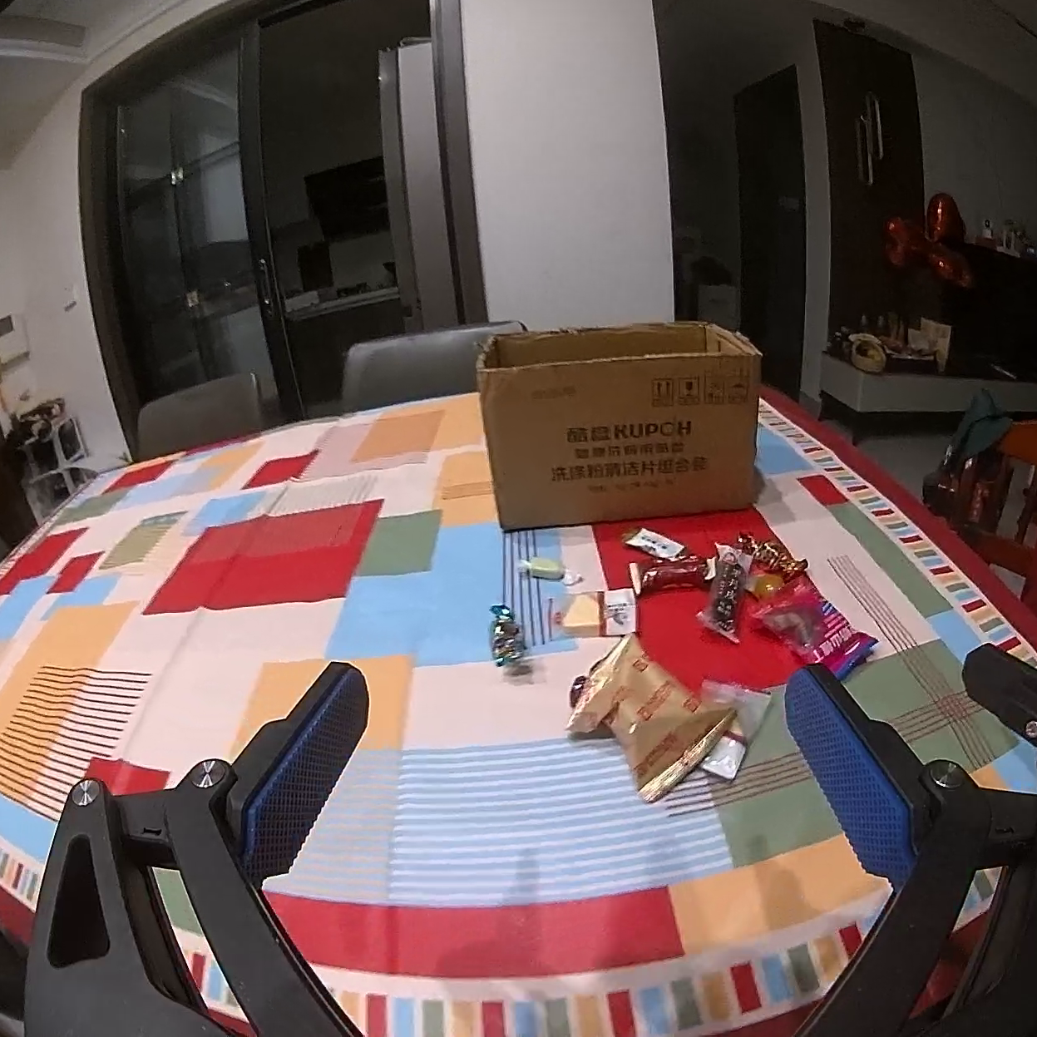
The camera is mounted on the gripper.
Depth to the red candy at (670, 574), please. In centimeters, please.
approximately 37.1 cm

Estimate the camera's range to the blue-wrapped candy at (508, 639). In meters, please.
approximately 0.321 m

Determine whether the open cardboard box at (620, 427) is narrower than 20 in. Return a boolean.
true

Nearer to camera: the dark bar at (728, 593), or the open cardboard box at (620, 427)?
the dark bar

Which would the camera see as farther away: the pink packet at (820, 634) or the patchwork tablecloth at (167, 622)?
the patchwork tablecloth

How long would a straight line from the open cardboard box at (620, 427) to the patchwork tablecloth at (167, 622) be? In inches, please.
approximately 18.2 in

